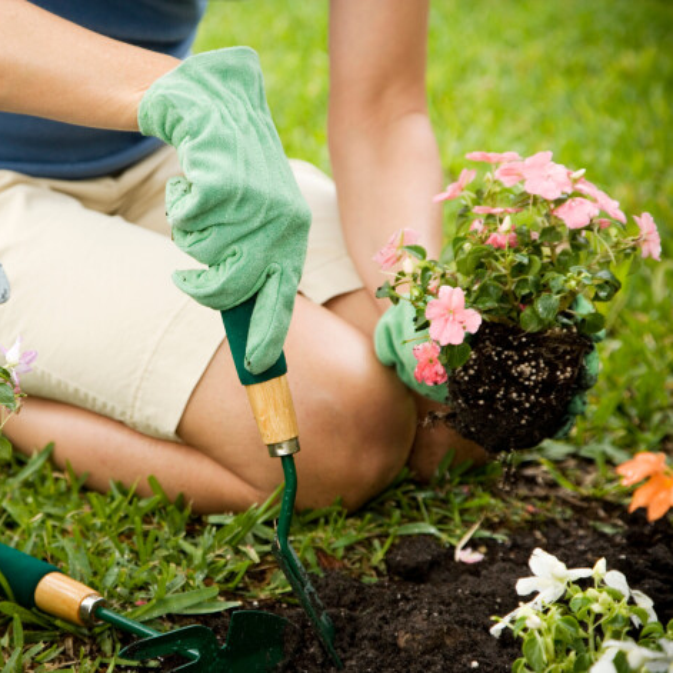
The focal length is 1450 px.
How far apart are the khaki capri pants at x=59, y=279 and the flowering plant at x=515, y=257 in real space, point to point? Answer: approx. 33.9 cm
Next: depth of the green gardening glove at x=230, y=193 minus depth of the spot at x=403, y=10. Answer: approx. -26.0 cm
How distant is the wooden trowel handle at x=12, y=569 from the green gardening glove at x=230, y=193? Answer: approx. 28.1 cm
